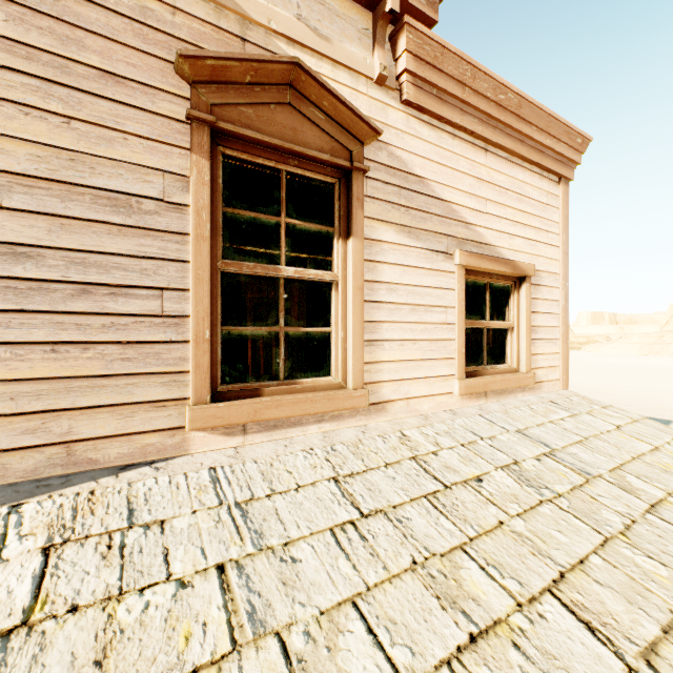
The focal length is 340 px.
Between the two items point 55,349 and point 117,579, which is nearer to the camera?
point 117,579

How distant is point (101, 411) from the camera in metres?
1.76

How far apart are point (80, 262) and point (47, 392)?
67 cm

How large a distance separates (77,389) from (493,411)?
3236mm

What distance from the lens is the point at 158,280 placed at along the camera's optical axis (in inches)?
74.8

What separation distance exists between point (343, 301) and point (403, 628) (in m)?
1.92

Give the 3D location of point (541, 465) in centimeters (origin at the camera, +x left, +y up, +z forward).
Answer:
(-145, -91, 238)

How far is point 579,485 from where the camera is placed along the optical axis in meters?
2.20

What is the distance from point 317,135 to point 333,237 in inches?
28.0

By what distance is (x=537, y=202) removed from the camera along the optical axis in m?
3.92

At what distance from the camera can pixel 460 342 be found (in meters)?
3.18

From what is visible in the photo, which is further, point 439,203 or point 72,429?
point 439,203

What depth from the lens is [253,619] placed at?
1.15 m

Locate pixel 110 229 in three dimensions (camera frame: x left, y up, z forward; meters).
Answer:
(1.20, 0.57, 1.79)

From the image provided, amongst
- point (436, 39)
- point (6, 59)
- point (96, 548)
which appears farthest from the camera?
point (436, 39)

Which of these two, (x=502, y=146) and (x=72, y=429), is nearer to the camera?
(x=72, y=429)

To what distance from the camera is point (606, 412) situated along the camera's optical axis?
11.8 feet

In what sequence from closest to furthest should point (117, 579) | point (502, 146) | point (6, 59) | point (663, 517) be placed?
1. point (117, 579)
2. point (6, 59)
3. point (663, 517)
4. point (502, 146)

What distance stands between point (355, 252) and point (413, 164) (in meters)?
1.05

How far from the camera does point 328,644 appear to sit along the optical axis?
111 cm

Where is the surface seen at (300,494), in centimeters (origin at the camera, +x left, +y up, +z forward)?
(19, -84, 178)

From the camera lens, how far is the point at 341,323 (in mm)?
2582

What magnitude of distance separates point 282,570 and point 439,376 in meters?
2.15
